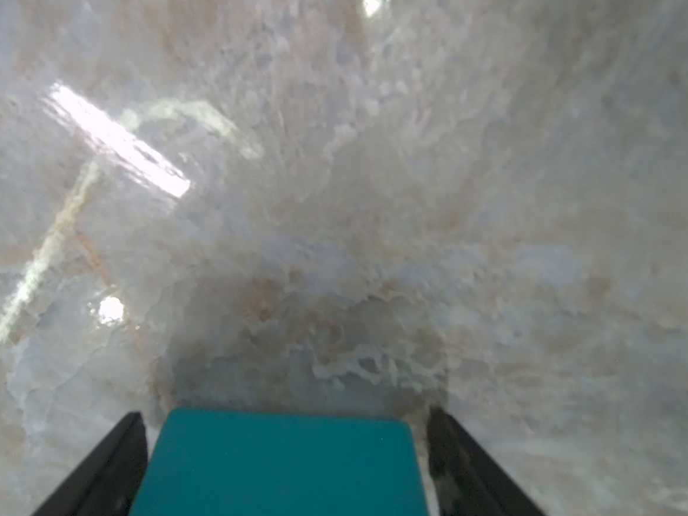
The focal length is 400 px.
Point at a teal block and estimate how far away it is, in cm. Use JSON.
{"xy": [257, 485], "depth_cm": 7.9}
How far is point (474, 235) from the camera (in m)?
0.08
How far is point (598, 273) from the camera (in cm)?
8.1
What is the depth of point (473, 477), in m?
0.07
